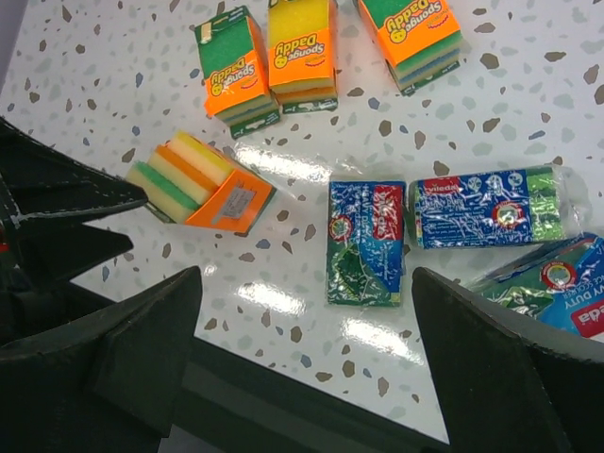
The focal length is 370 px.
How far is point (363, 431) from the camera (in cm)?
40.1
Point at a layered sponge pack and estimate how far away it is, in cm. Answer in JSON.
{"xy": [229, 40], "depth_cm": 42.8}
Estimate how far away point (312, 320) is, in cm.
42.7
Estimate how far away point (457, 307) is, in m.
0.105
